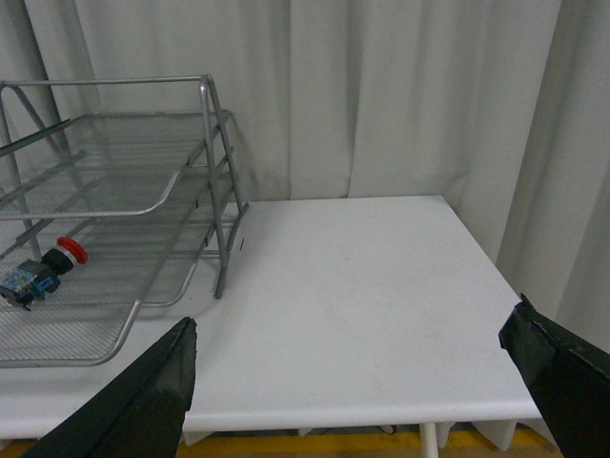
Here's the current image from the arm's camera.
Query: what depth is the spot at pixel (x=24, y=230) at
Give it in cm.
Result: about 56.7 cm
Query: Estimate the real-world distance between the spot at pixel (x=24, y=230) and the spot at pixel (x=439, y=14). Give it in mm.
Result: about 707 mm
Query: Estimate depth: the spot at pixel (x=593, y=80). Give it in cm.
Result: about 59.0 cm
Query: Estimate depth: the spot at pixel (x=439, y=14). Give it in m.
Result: about 0.569 m
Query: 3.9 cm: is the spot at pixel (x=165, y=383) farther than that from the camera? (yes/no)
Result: yes
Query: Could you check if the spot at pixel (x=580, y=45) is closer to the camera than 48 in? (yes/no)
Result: yes
